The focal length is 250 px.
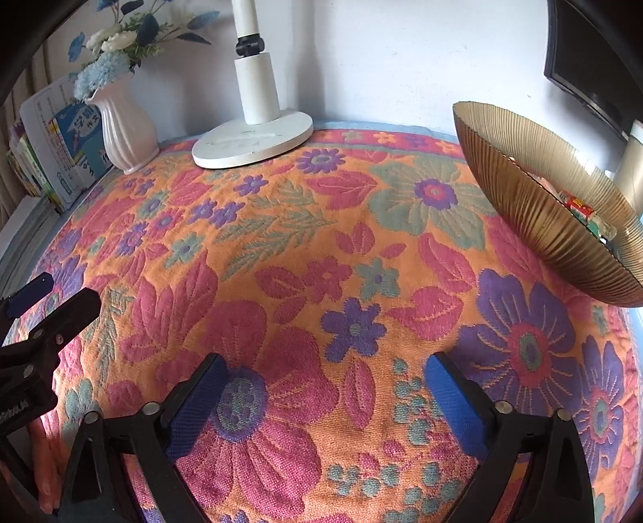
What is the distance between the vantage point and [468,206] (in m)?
0.175

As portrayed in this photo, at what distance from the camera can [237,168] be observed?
0.228 metres

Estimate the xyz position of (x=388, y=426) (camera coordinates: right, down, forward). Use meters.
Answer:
(0.028, 0.062, 0.094)

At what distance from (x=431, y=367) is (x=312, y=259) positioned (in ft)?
0.301

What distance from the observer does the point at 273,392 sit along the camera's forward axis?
0.106 meters

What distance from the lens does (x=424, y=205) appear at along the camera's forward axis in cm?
17.7

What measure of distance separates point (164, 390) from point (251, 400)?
2.06 inches

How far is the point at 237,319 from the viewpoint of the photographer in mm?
129

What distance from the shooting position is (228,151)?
22.6cm

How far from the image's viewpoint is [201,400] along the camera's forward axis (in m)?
0.079

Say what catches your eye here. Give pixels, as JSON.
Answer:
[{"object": "gold ribbed bowl", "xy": [535, 209]}]

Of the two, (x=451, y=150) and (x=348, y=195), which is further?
(x=451, y=150)

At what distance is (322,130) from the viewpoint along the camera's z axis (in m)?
0.266

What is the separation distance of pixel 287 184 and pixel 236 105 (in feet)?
0.885

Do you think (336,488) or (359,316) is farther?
(359,316)

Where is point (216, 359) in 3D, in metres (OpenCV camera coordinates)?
(-0.047, 0.033, 0.099)

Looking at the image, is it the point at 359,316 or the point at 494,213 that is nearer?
the point at 359,316

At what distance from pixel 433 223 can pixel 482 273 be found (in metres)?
0.051
